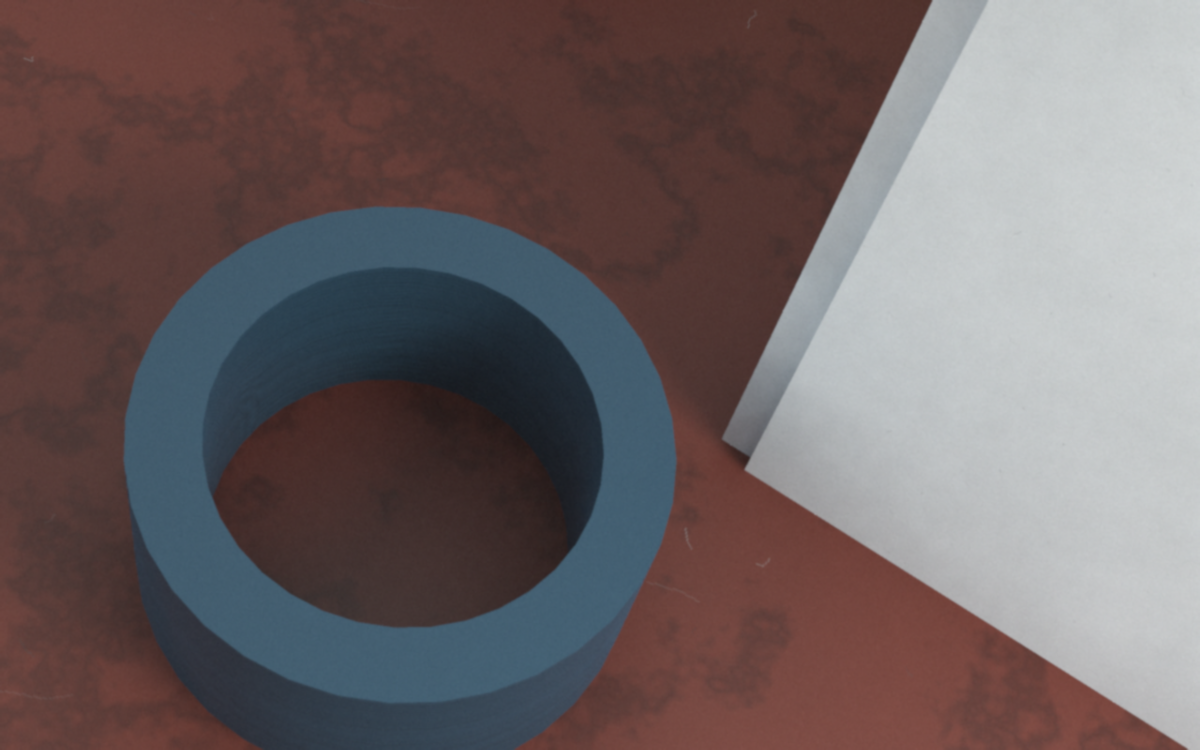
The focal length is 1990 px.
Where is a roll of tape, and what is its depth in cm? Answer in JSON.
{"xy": [418, 328], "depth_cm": 41.6}
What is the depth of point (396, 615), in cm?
41.1
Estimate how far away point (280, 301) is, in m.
0.386
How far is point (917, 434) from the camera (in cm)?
39.2
